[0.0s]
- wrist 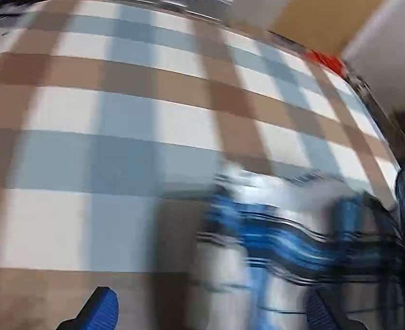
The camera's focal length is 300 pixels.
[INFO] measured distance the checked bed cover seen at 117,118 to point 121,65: 3.8 in.
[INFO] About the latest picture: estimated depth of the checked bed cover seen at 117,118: 10.9 in.
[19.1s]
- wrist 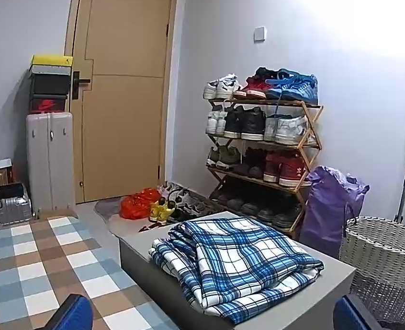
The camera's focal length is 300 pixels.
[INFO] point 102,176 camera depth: 77.7 in.
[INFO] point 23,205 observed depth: 43.5 in.
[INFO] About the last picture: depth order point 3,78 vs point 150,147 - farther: Point 150,147.
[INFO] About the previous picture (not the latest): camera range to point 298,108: 16.7 in.
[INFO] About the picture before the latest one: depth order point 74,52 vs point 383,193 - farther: Point 383,193.
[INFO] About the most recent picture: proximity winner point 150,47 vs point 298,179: Point 298,179.
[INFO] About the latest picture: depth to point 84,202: 75.0 in.
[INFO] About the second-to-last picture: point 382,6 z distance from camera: 61.2 in.
